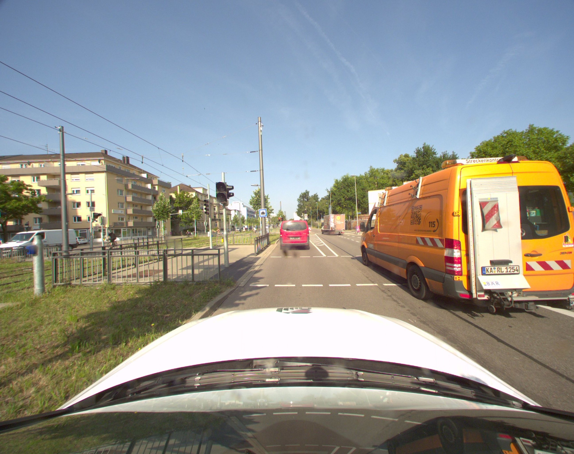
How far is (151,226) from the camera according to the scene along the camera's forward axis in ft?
177

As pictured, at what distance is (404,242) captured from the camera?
494 cm

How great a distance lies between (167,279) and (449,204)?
649cm

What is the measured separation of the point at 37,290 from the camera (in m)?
5.34

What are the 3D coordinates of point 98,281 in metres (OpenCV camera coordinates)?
(-5.10, 1.46, 5.69)

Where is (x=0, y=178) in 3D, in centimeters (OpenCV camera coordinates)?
(-3743, -604, 2771)

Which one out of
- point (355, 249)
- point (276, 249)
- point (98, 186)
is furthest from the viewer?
point (98, 186)

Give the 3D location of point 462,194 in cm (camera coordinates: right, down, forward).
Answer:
(270, -48, 339)

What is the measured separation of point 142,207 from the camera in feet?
174

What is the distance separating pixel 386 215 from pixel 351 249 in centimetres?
723

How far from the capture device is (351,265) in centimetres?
805

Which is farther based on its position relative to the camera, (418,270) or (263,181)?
(263,181)

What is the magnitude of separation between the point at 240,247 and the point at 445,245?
539 inches

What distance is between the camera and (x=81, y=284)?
18.6 feet

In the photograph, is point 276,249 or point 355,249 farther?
point 276,249

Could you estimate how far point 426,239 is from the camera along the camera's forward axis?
4117 millimetres

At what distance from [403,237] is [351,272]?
2.44 m

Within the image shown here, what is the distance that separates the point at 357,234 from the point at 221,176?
2651 centimetres

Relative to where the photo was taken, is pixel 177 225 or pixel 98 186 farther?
pixel 177 225

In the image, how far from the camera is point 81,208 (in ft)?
141

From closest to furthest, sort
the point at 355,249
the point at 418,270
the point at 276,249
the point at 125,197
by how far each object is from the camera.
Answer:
the point at 418,270 < the point at 355,249 < the point at 276,249 < the point at 125,197

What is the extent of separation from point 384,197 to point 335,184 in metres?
66.6

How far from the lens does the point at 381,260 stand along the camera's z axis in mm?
6429
